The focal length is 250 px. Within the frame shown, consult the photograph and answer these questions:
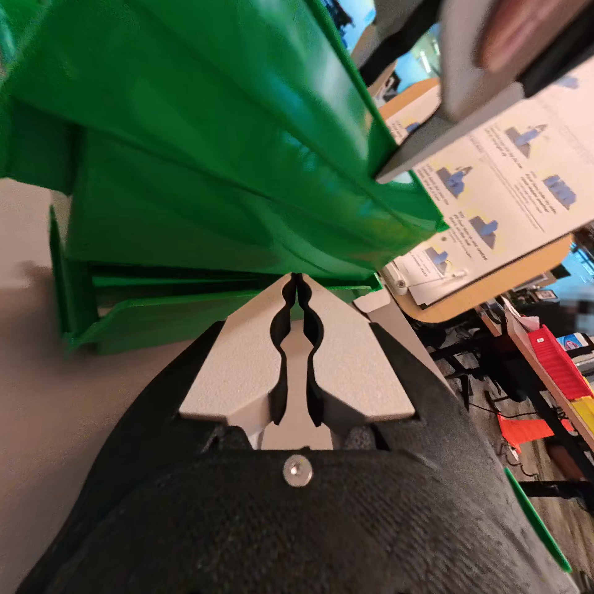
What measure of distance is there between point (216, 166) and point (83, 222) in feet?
0.143

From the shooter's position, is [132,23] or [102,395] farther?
[102,395]

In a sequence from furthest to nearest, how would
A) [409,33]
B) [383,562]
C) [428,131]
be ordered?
[409,33] → [428,131] → [383,562]

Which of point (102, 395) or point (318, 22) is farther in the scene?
point (102, 395)

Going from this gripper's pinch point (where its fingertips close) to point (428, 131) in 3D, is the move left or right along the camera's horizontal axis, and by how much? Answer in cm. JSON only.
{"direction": "right", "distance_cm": 6.3}

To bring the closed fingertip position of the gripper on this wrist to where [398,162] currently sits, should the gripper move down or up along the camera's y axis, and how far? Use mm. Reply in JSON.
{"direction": "up", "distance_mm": 56}

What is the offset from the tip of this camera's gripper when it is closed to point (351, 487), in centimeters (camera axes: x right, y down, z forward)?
(1.0, 5.1, -10.5)

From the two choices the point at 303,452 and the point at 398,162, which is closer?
the point at 303,452

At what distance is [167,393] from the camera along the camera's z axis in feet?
0.225

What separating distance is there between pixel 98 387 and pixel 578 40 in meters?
0.296

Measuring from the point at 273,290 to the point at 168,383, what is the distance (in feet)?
0.187

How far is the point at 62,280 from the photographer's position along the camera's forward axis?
145mm

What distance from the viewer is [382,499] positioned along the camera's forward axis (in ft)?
0.150

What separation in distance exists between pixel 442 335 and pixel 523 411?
110.29 inches

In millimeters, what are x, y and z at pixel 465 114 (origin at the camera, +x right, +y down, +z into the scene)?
(74, -81, 110)

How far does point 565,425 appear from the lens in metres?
1.492

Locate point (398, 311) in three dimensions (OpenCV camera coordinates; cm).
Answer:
(23.5, 3.4, 57.8)

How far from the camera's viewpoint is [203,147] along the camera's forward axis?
0.073 m

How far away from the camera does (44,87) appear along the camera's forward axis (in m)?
0.048

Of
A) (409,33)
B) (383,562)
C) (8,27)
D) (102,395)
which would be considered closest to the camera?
(383,562)

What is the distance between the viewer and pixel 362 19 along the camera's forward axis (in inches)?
161.74

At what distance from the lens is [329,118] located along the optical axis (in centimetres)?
9.0

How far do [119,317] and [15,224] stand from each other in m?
0.157

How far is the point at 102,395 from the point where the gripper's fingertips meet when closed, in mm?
157

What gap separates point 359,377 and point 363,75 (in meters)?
0.188

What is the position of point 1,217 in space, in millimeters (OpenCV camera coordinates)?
(-216, -58, 182)

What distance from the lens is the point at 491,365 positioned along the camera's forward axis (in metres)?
1.938
